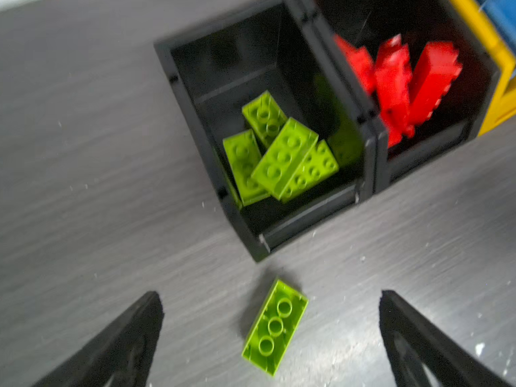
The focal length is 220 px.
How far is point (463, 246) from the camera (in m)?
0.227
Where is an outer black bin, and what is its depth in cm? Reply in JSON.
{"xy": [258, 50], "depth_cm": 22.2}
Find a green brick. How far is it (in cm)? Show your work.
Pixel: (281, 163)
Edges: (264, 188), (304, 126)
Apparent span = sqrt((304 - 264)^2 + (188 - 126)^2) = 74 px
True span ≈ 6.3 cm
Depth = focal length * true span / apparent span = 220 * 6.3 / 74 = 18.7 cm
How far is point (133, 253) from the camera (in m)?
0.218
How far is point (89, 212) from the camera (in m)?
0.224
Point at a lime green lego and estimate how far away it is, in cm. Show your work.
Pixel: (276, 323)
Edges: (256, 318), (292, 335)
Apparent span = sqrt((292 - 256)^2 + (335 - 318)^2) = 40 px
True span ≈ 3.2 cm
Depth = focal length * true span / apparent span = 220 * 3.2 / 40 = 17.6 cm
